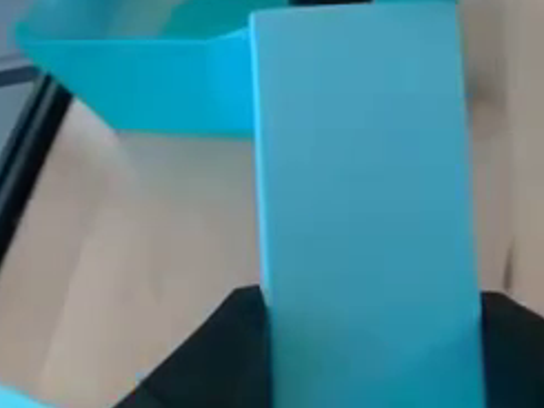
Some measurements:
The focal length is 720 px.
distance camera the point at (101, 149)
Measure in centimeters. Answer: Approximately 38.4cm.
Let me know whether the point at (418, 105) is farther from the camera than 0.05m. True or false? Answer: true
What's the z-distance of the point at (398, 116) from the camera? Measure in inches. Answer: It's roughly 3.9in from the lens.
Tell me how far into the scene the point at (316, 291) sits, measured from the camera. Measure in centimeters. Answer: 9.6cm, roughly.
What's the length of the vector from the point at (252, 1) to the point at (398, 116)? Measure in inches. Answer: About 12.2in, straight-line.
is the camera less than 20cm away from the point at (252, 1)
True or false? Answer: false
